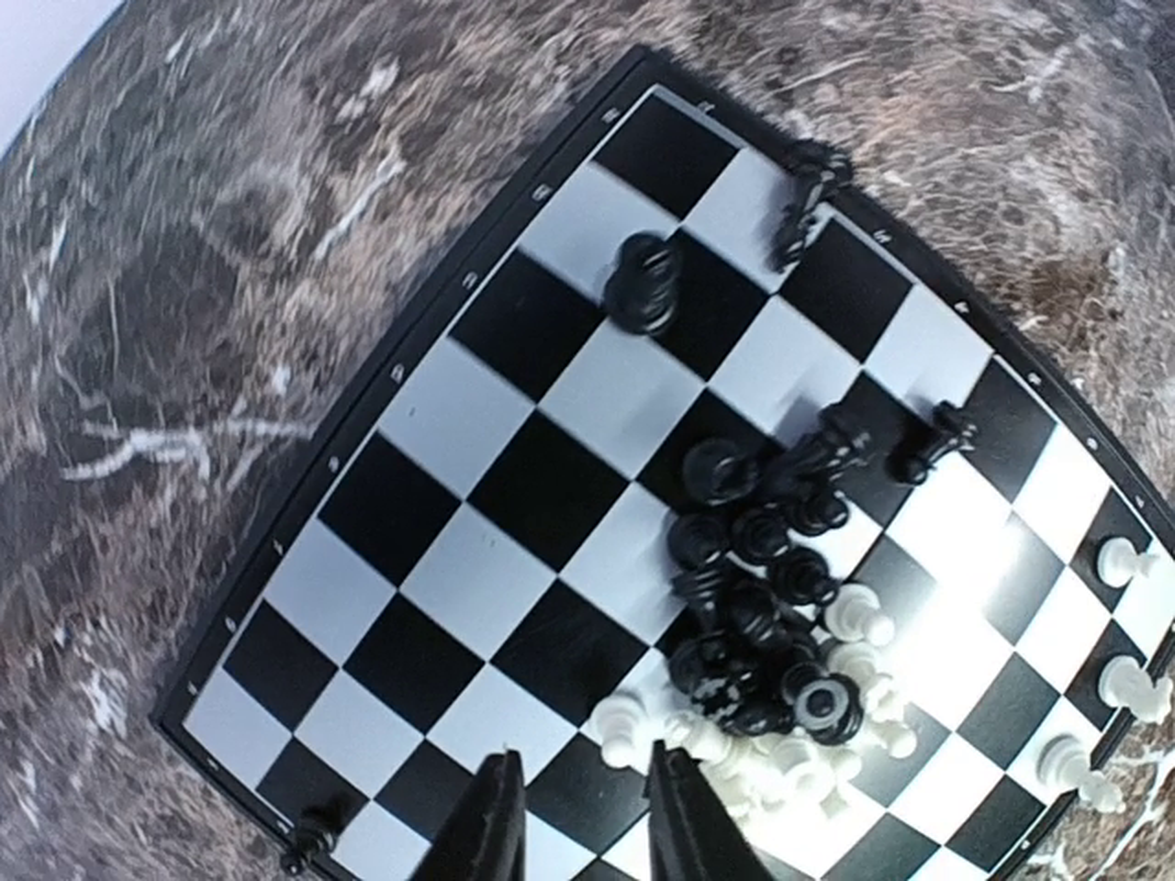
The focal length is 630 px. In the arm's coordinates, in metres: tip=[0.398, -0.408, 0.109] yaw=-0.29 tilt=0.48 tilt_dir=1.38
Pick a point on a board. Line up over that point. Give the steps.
Board: pixel (454, 582)
Going straight down, the gripper lands at: (598, 660)
Gap right in the picture ≈ -0.039 m
Gap up in the picture ≈ 0.021 m
Picture right, in the arm's axes = (cos(yaw), sin(yaw)) = (cos(-0.29), sin(-0.29)) = (0.958, -0.286)
Picture up, in the arm's axes = (-sin(yaw), cos(yaw)) = (0.286, 0.958)
Move = gap right × picture right + gap up × picture up = -0.039 × (0.958, -0.286) + 0.021 × (0.286, 0.958) = (-0.031, 0.031) m
Goal = tip + move = (0.398, -0.408) + (-0.031, 0.031) = (0.367, -0.377) m
Length of the move = √((-0.031)² + 0.031²) = 0.044 m
Lined up already (within 0.02 m)? 0.044 ≥ 0.02, so no
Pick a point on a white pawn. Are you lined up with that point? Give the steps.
White pawn: pixel (1062, 769)
Going straight down, the gripper lands at: (598, 660)
Gap right in the picture ≈ 0.152 m
Gap up in the picture ≈ -0.053 m
Picture right, in the arm's axes = (cos(yaw), sin(yaw)) = (cos(-0.29), sin(-0.29)) = (0.958, -0.286)
Picture up, in the arm's axes = (-sin(yaw), cos(yaw)) = (0.286, 0.958)
Move = gap right × picture right + gap up × picture up = 0.152 × (0.958, -0.286) + (-0.053) × (0.286, 0.958) = (0.130, -0.094) m
Goal = tip + move = (0.398, -0.408) + (0.130, -0.094) = (0.528, -0.502) m
Length of the move = √(0.130² + (-0.094)²) = 0.160 m
Lined up (within 0.02 m)? 0.160 ≥ 0.02, so no
